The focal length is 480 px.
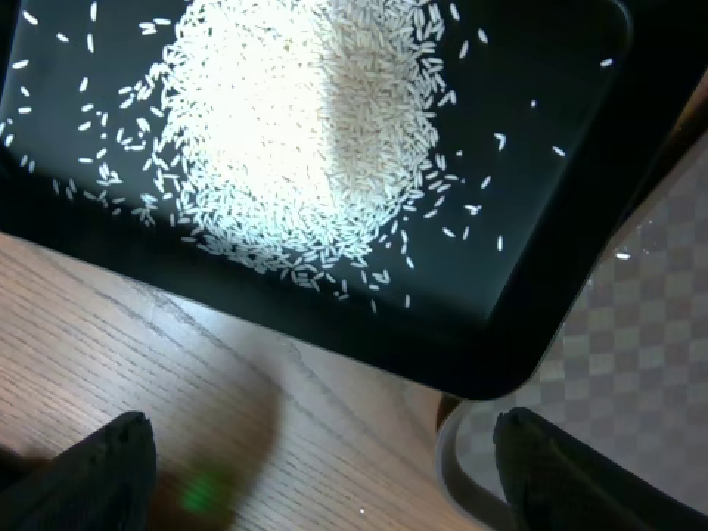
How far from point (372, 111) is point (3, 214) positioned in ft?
0.54

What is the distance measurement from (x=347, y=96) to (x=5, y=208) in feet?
0.52

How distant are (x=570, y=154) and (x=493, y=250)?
5.4cm

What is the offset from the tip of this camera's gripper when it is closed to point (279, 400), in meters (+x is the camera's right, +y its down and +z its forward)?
(-0.032, 0.037, 0.156)

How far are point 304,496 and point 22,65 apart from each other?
0.26 meters

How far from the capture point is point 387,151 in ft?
0.71

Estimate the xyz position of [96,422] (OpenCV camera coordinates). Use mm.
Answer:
(-139, 85, 248)

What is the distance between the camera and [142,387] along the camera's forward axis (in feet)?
0.80

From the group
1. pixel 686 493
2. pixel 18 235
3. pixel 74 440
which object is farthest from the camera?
pixel 686 493

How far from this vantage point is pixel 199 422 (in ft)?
0.82

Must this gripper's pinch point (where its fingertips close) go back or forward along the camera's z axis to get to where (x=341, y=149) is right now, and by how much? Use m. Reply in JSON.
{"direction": "forward", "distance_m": 0.119}

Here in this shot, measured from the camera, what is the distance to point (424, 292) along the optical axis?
23.6 centimetres

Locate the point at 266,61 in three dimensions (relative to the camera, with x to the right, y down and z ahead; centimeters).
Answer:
(-3.8, -8.7, 20.2)

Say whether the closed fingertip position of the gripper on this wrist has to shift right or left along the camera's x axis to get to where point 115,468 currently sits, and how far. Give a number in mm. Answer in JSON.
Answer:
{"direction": "left", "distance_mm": 34}

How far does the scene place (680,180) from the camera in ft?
0.75

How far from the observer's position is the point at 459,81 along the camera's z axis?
0.21 m

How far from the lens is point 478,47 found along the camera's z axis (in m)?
0.21

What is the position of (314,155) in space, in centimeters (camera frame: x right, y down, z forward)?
(-1.8, -4.9, 21.4)

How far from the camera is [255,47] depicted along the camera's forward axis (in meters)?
0.20

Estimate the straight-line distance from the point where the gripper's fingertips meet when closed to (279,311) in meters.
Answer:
0.12

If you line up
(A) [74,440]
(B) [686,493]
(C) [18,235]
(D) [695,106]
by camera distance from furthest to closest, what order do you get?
(B) [686,493], (A) [74,440], (D) [695,106], (C) [18,235]

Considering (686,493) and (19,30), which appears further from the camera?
(686,493)

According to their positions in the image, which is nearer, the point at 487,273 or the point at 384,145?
the point at 384,145

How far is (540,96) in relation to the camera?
214 millimetres

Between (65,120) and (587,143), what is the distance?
0.761 ft

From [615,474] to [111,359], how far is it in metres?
0.23

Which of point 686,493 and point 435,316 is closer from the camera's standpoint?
point 435,316
